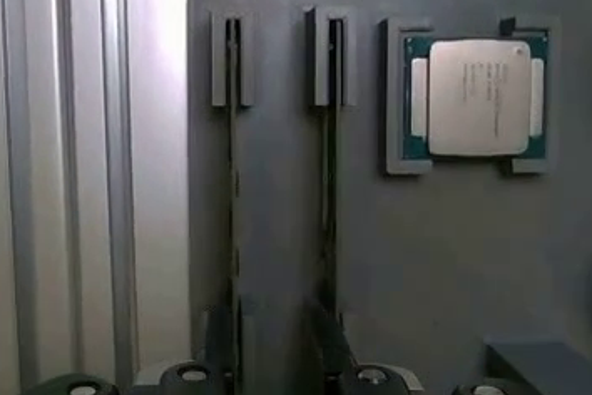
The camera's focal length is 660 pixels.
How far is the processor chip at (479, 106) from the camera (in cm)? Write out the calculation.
Actual size ≈ 4.2 cm
Endpoints: (479, 39), (479, 154)
Size in pixels = 154 − 39 = 115 px
Distance = focal length × actual size ÷ size in pixels = 660 × 4.2 ÷ 115 = 24.1 cm
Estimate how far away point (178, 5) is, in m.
0.259
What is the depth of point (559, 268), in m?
0.257
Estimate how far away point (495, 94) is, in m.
0.240
